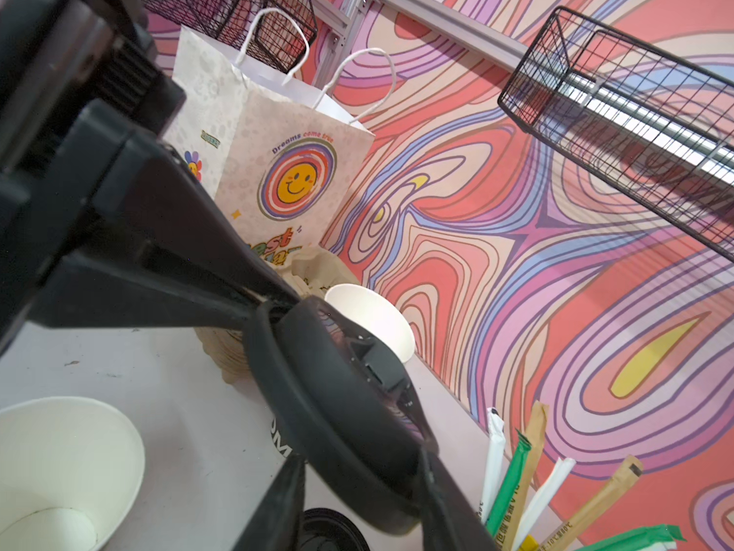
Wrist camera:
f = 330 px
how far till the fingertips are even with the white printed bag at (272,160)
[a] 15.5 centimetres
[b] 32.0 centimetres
b
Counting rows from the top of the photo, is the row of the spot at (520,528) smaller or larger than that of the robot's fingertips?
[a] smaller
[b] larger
b
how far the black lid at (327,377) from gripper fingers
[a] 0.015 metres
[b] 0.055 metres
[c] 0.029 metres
c
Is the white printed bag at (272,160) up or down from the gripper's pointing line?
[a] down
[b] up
b
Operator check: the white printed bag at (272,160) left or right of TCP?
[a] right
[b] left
b
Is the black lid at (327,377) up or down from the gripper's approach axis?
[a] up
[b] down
a
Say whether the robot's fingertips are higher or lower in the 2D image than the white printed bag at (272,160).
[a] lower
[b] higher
a
